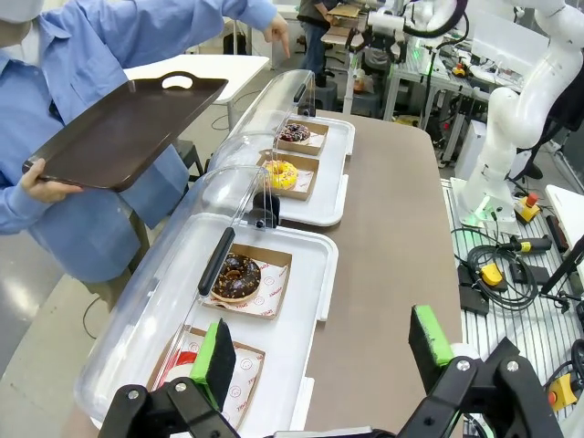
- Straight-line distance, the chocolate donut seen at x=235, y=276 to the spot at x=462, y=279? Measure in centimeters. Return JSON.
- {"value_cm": 68.0}
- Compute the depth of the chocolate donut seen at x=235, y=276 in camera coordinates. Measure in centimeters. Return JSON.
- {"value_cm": 58.7}
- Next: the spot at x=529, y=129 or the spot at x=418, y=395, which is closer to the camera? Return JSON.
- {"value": "spot at x=418, y=395"}
